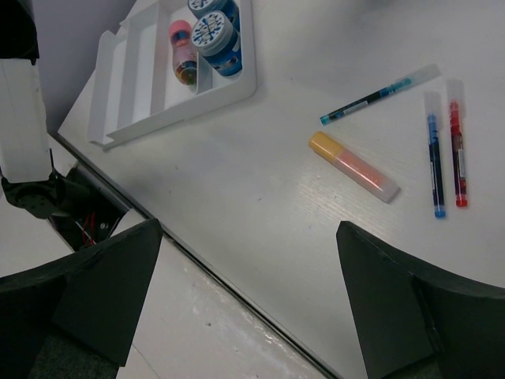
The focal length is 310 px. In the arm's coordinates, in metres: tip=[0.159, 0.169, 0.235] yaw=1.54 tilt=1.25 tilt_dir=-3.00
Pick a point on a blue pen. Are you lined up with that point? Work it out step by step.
Blue pen: at (428, 73)
Going straight down, the gripper lands at: (351, 265)
Gap right in the picture ~ 0.110 m
Gap up in the picture ~ 0.211 m
Picture right, in the arm's axes = (cos(yaw), sin(yaw)) = (cos(1.54), sin(1.54)) = (0.031, 1.000)
Picture up, in the arm's axes = (-sin(yaw), cos(yaw)) = (-1.000, 0.031)
Move = gap right * picture right + gap up * picture up = 0.110 * (0.031, 1.000) + 0.211 * (-1.000, 0.031) = (-0.208, 0.117) m
New position = tip + move = (0.159, 0.169) + (-0.208, 0.117) = (-0.049, 0.286) m
Length of the move = sqrt((-0.208)**2 + 0.117**2) = 0.239 m
Lined up (within 0.02 m)? 0.239 >= 0.02, so no
